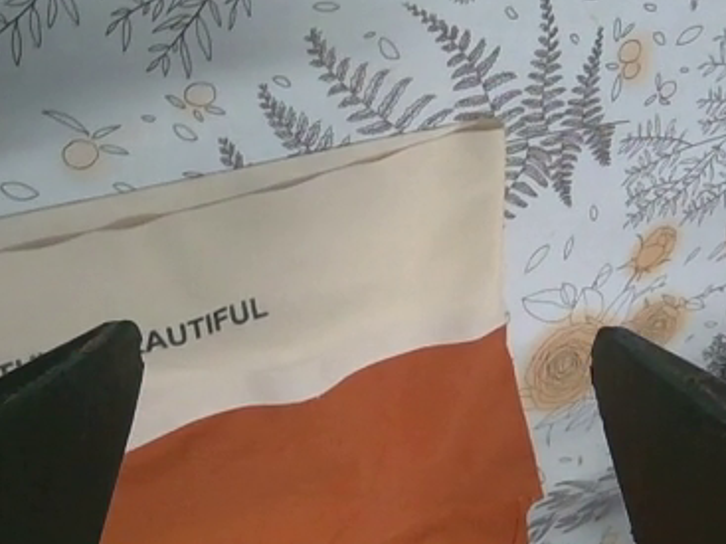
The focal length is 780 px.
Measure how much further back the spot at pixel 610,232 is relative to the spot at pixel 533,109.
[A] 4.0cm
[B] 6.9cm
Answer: [A] 4.0cm
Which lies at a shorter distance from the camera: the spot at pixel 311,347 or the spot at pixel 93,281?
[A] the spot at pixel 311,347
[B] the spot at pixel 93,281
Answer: [B] the spot at pixel 93,281
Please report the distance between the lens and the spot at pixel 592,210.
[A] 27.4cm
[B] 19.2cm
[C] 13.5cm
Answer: [A] 27.4cm
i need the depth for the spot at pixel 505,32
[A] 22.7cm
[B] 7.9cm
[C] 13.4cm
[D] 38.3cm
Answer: [A] 22.7cm
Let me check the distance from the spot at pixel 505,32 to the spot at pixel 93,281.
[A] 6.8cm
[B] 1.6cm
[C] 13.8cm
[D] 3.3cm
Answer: [C] 13.8cm
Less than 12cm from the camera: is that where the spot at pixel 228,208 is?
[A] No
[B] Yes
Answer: [A] No
